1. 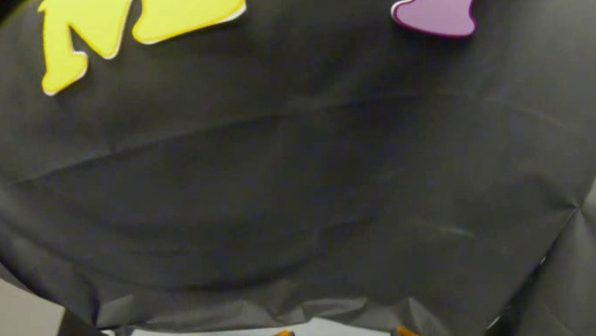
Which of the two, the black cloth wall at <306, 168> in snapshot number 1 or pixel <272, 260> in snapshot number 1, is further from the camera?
pixel <272, 260> in snapshot number 1
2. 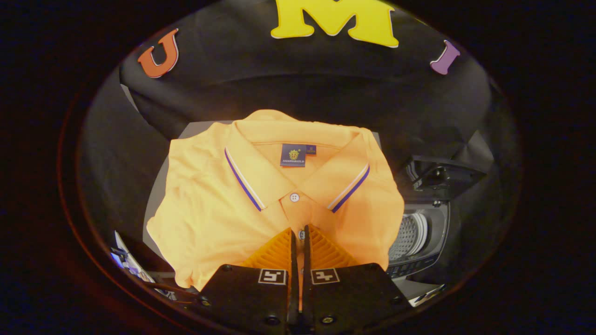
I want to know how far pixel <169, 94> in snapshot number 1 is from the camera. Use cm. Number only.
35.0
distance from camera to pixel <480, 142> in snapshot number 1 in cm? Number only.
40.1
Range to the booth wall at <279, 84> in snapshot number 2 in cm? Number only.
40.4
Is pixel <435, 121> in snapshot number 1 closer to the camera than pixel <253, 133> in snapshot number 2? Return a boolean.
false
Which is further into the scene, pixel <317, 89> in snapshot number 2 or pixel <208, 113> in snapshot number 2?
pixel <208, 113> in snapshot number 2
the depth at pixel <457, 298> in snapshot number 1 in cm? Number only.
53.0
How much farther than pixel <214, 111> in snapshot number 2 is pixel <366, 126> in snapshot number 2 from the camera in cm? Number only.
8.3
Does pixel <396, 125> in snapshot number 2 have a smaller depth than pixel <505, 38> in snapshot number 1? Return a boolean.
false
